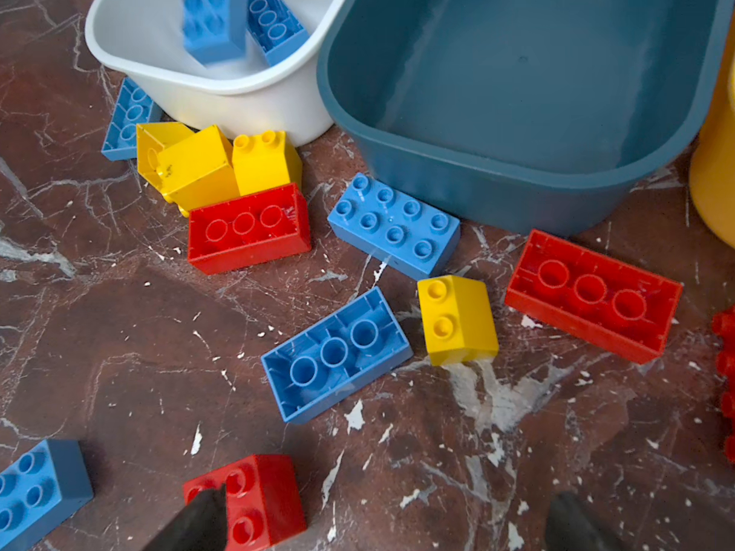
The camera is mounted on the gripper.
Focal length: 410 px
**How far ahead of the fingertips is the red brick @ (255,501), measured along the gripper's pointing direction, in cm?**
Roughly 4.1 centimeters ahead of the tips.

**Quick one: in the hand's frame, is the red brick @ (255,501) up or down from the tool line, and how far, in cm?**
Shift 5.4 centimeters down.

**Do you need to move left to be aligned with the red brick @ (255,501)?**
Yes

